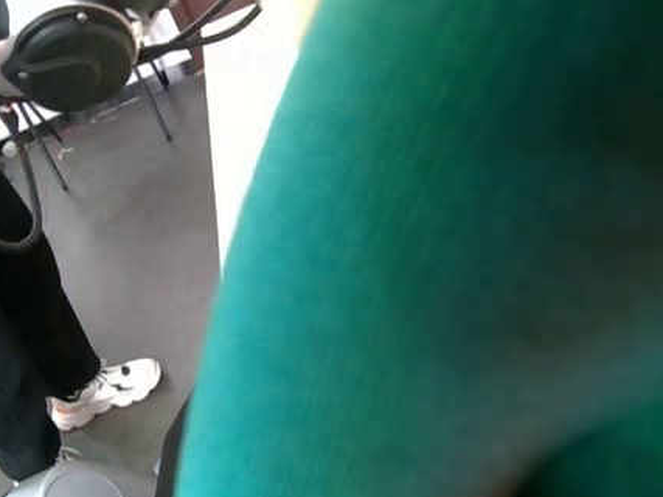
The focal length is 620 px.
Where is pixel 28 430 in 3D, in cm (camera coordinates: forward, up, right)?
(94.7, -29.9, -49.3)

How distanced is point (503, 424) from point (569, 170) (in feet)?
0.07

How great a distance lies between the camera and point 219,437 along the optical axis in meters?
0.05

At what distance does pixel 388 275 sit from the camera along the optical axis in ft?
0.16

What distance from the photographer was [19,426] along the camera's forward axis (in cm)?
93.1

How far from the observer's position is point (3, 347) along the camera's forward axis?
2.860 feet

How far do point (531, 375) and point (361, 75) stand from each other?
1.09 inches

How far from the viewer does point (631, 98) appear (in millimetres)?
47

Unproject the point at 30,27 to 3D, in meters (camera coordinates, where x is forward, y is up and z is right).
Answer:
(0.281, 0.108, -0.146)

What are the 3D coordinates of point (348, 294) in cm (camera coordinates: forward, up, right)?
(4.9, -0.4, 0.1)

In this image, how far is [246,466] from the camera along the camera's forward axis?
1.75 inches

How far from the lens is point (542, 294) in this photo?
0.05 metres

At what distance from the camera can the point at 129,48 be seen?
0.31 m

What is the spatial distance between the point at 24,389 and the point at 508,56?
102.8 cm

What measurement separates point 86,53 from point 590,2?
30.1 cm

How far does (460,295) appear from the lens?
4.9 cm

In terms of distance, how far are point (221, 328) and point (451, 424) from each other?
0.068ft
